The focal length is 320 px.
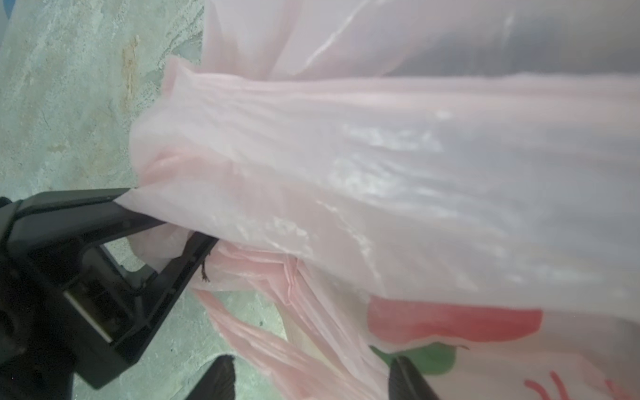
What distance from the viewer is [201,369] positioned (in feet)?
0.70

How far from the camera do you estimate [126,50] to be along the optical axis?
25.1cm

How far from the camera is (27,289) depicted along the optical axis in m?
0.10

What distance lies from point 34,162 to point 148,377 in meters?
0.23

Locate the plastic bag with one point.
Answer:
(421, 165)

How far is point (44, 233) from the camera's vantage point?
10.1 centimetres

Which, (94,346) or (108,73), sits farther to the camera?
(108,73)

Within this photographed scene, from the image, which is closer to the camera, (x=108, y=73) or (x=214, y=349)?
(x=214, y=349)

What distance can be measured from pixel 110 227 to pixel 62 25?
0.29 metres

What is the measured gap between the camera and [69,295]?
10.7 centimetres

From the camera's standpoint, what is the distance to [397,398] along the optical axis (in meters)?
0.09

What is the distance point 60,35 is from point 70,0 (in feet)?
0.10

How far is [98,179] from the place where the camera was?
260 mm

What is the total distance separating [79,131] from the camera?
0.27 m

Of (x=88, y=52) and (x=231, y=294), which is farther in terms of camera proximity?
(x=88, y=52)

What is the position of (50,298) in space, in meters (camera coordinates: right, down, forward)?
(-0.090, 0.031, 0.104)

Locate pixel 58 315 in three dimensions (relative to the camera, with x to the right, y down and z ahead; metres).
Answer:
(-0.090, 0.037, 0.107)

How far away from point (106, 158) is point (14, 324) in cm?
20.6
